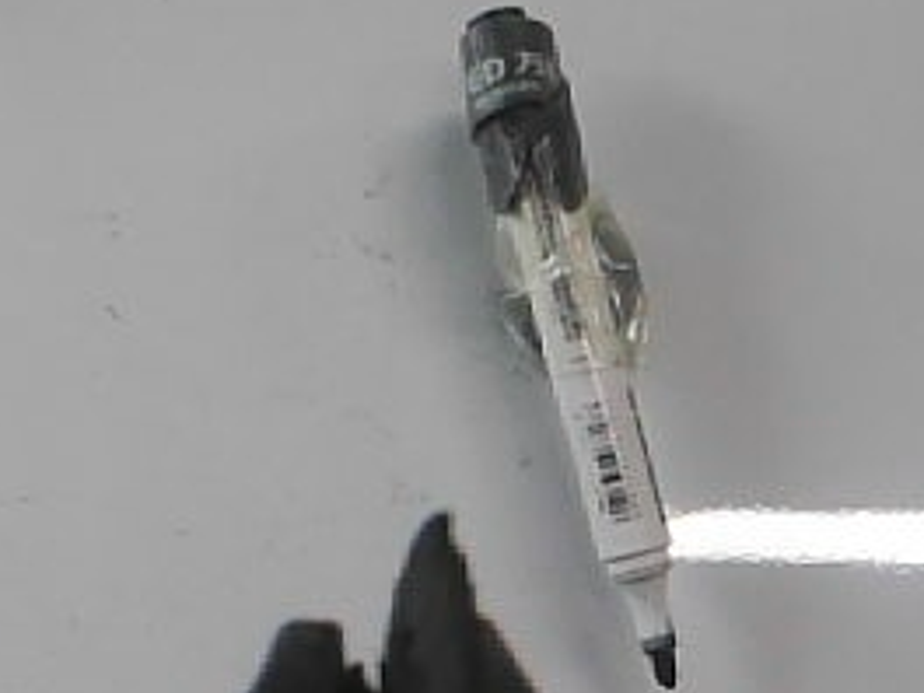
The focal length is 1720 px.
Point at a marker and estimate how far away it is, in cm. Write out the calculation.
Location: (575, 306)
Edges: (514, 9), (643, 650)
Size in the image = sqrt((643 - 514)**2 + (650 - 9)**2) = 654 px
Actual size ~ 12.9 cm
Depth = focal length * actual size / size in the image = 1720 * 12.9 / 654 = 33.9 cm
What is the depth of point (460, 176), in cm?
37.0
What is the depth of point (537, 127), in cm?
34.0
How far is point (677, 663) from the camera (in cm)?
34.9
